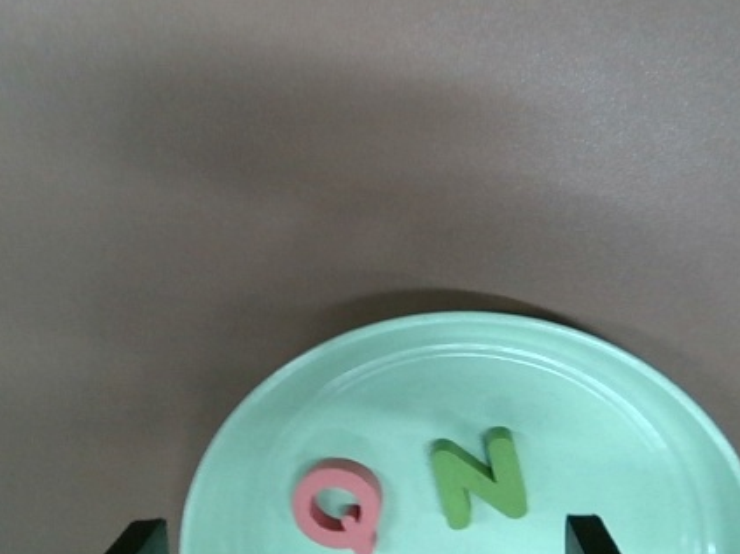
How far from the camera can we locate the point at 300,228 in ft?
0.756

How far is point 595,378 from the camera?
0.218m

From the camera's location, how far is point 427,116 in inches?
8.50

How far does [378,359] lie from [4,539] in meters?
0.174

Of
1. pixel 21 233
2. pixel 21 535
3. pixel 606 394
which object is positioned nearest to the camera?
pixel 606 394

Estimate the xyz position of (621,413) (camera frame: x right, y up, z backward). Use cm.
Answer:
(8.4, -4.6, -22.0)

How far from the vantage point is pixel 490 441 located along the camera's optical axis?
229 mm

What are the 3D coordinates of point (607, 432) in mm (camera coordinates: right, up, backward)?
(81, -53, -224)

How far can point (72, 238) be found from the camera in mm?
243

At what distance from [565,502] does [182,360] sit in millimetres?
146

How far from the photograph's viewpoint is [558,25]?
20.4 cm

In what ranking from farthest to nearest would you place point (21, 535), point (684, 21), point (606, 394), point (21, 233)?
point (21, 535)
point (21, 233)
point (606, 394)
point (684, 21)

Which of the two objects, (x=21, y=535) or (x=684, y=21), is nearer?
(x=684, y=21)

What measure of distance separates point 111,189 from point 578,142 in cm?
15.7

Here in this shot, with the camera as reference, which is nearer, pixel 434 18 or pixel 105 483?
pixel 434 18

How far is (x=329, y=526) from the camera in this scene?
24.6 centimetres

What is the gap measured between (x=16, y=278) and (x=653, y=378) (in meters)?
0.220

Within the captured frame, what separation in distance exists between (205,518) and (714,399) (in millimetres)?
180

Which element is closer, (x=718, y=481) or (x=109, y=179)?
(x=718, y=481)

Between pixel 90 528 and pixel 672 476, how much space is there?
219 millimetres

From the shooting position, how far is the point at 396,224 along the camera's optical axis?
0.225 meters

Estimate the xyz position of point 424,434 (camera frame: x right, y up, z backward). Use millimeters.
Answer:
(19, -55, -236)

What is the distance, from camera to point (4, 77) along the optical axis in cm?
23.3
